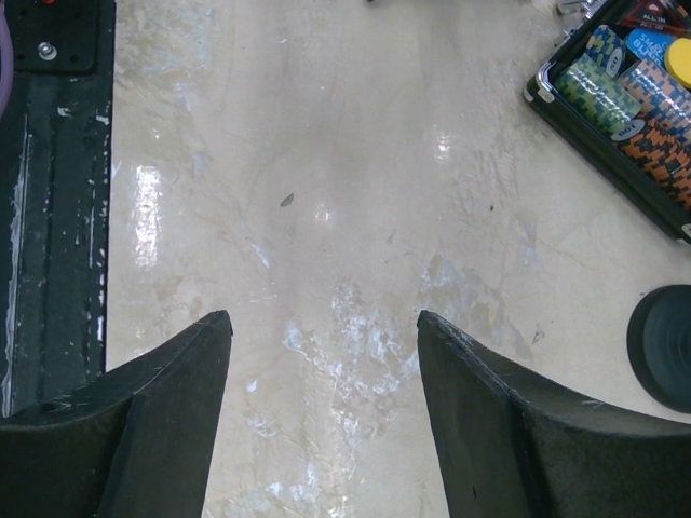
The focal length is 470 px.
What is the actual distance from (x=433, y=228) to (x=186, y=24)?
0.277 m

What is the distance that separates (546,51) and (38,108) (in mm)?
454

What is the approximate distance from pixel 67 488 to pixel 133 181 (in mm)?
350

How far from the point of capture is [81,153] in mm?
364

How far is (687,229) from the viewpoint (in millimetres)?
408

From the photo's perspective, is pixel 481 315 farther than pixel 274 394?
Yes

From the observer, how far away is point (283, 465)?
0.347m

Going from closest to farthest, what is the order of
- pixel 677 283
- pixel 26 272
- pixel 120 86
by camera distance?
pixel 26 272 → pixel 120 86 → pixel 677 283

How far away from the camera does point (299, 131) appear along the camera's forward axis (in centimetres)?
40.0

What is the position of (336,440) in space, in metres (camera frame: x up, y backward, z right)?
(-0.139, -0.357, -0.008)

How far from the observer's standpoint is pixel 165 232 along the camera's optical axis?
366mm

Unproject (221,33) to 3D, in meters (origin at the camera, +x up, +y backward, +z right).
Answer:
(0.196, -0.405, -0.108)

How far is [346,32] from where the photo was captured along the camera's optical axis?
0.425m

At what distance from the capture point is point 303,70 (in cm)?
41.1

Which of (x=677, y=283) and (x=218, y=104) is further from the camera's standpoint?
(x=677, y=283)

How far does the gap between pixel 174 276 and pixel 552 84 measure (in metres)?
0.357

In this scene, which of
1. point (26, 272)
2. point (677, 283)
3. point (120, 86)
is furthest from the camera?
point (677, 283)

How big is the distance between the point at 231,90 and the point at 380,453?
0.322 metres

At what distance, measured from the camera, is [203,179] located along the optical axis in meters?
0.379

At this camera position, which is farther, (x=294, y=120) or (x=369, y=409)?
(x=294, y=120)

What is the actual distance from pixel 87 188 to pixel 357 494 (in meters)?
0.317

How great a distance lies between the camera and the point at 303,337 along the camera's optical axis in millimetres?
368

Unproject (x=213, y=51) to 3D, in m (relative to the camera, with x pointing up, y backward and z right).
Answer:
(0.179, -0.401, -0.115)
